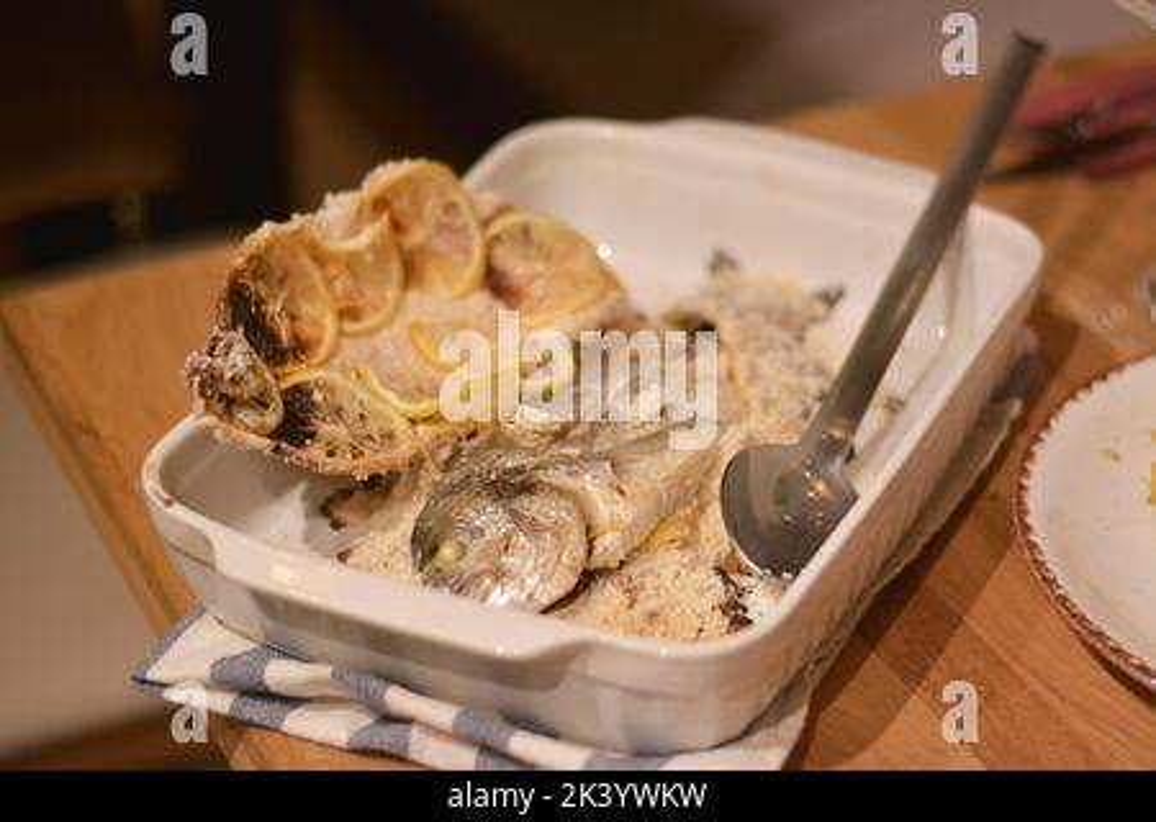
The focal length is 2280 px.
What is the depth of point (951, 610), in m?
0.86
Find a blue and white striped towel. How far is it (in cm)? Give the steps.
Position in the image: (481, 733)
Edge pixels: (142, 687), (998, 448)
Size in the image = sqrt((998 - 142)**2 + (687 - 448)**2) = 889 px
Actual size ~ 31.7 cm
Depth = focal length * actual size / size in the image = 2280 * 31.7 / 889 = 81.3 cm
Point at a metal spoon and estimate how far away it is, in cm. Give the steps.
Position in the image: (815, 466)
Edge pixels: (753, 563), (1036, 44)
Size in the image = sqrt((1036 - 753)**2 + (563 - 44)**2) = 591 px
Actual size ~ 22.5 cm
Depth = focal length * actual size / size in the image = 2280 * 22.5 / 591 = 86.8 cm
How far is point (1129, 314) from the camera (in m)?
1.02
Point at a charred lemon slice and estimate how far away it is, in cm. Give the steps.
Position in the image: (281, 301)
Edge pixels: (263, 229), (299, 368)
Size in the image = sqrt((299 - 263)**2 + (368 - 229)**2) = 144 px
Actual size ~ 5.6 cm
Depth = focal length * actual size / size in the image = 2280 * 5.6 / 144 = 88.7 cm
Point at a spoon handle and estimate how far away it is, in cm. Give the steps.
Position in the image: (920, 255)
Edge pixels: (823, 445), (1028, 39)
Size in the image = sqrt((1028 - 823)**2 + (445 - 39)**2) = 455 px
Actual size ~ 18.4 cm
Depth = focal length * actual size / size in the image = 2280 * 18.4 / 455 = 92.2 cm
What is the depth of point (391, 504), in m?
0.87
